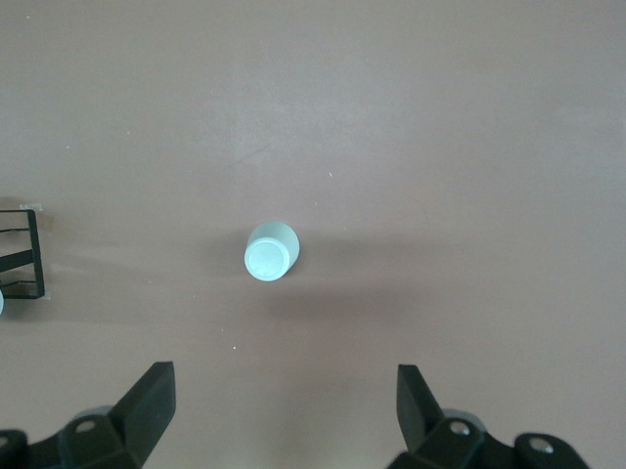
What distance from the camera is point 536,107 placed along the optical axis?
519 mm

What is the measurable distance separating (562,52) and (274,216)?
0.453 meters

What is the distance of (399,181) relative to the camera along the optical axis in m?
0.535

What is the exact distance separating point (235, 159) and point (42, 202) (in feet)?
0.938

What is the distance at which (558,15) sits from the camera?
500mm

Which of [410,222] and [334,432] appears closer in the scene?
[410,222]

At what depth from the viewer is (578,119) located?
20.54 inches

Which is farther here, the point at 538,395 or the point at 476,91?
the point at 538,395

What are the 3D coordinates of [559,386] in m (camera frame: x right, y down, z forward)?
(0.383, 0.236, 0.587)

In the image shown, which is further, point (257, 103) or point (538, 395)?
point (538, 395)

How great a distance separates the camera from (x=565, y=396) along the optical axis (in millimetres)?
590

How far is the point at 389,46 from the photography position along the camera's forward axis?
0.505 meters

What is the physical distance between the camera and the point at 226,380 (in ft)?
1.917

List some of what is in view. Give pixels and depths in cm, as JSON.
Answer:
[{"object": "mint cup", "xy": [271, 252], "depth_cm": 46.1}]

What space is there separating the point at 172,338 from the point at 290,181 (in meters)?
0.298

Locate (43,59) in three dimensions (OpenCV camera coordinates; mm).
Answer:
(-367, -239, 506)

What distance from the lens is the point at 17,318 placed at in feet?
1.857

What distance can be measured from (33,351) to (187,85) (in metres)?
0.465
